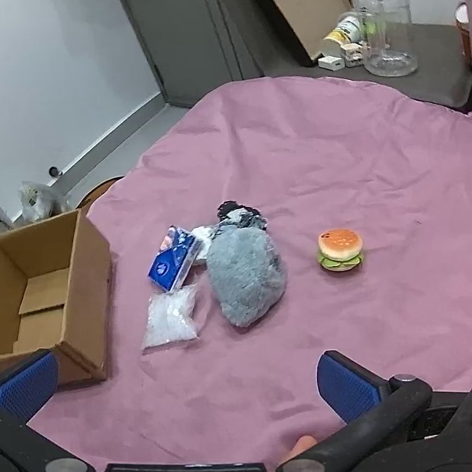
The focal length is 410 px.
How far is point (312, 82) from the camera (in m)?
0.655
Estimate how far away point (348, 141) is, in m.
0.541
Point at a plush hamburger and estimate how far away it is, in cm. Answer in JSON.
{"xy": [341, 246], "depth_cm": 39.7}
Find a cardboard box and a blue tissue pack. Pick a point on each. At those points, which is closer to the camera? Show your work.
Cardboard box: at (46, 275), depth ≈ 58.2 cm
Blue tissue pack: at (175, 256), depth ≈ 47.8 cm
Compare the depths: 47.8 < 58.2
Answer: blue tissue pack
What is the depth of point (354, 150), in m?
0.525
